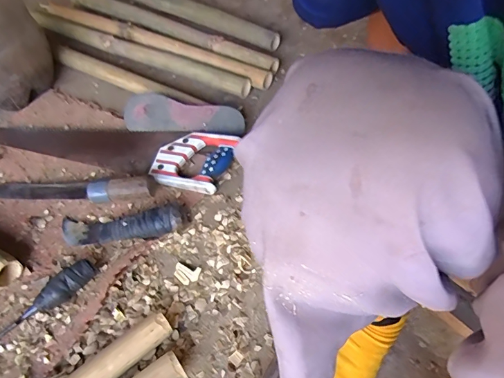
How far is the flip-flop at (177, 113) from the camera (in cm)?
77.1
